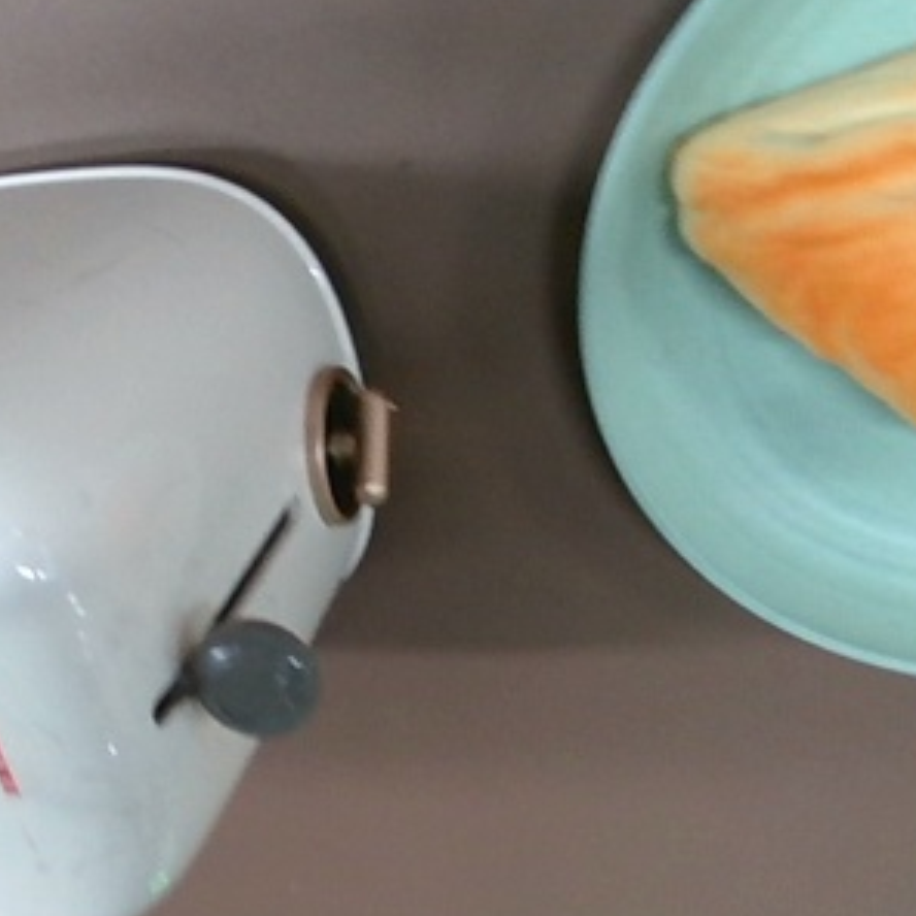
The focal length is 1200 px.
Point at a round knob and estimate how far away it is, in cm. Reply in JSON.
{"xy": [252, 669], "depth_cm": 21.6}
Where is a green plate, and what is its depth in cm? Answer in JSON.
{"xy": [883, 546], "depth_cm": 30.3}
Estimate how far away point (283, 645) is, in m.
0.21
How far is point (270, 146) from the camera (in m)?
0.30
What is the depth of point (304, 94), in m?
0.29
